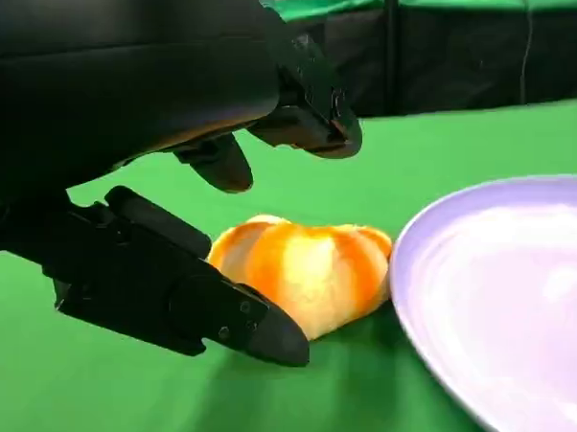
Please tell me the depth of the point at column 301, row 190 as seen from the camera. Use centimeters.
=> Around 32.8 cm.
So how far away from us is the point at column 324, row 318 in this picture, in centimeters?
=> I'd say 17.3 cm.
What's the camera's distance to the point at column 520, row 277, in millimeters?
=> About 198 mm from the camera.
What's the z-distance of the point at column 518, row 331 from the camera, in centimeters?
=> About 17.1 cm from the camera.
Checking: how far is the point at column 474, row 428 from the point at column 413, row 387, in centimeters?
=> 2.6 cm or so.
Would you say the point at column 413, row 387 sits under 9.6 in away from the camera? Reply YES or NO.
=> YES.
